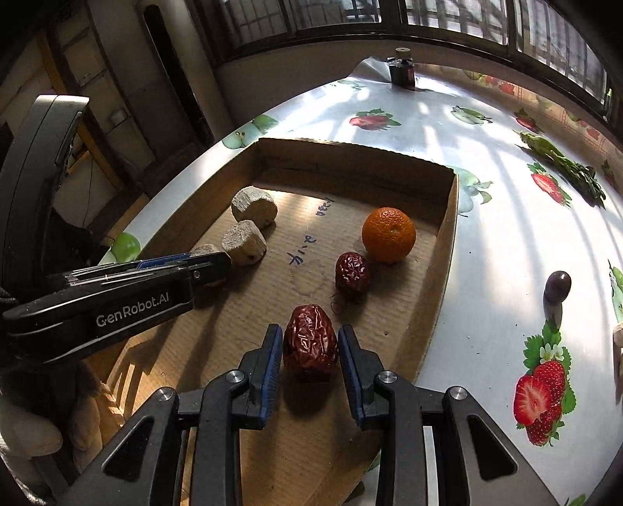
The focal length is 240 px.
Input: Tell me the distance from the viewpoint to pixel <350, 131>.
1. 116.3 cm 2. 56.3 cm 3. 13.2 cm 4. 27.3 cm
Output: 4
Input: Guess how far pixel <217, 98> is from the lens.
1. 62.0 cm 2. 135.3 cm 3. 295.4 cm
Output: 2
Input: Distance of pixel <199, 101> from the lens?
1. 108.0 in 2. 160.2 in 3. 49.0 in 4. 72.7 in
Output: 3
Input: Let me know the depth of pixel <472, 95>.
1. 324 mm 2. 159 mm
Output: 1
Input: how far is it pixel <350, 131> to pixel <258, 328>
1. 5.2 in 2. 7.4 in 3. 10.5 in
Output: 3
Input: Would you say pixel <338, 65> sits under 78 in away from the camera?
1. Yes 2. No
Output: 1
